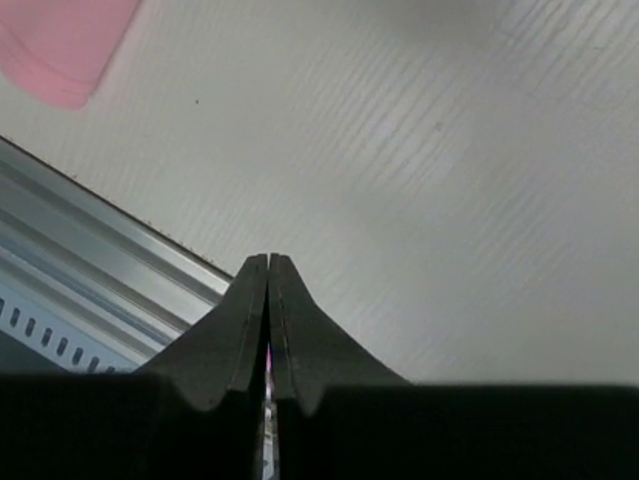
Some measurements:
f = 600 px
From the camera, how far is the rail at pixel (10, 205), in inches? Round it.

12

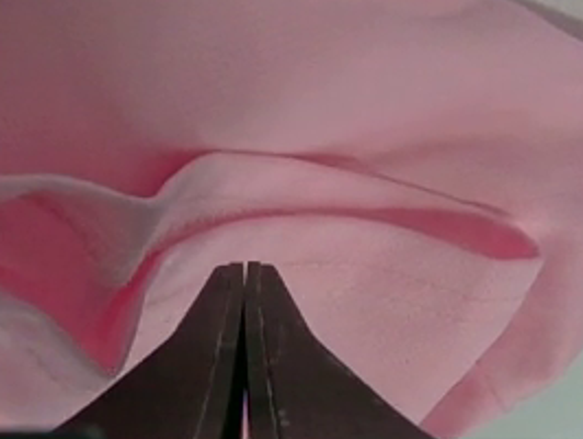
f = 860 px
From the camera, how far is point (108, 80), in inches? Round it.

6

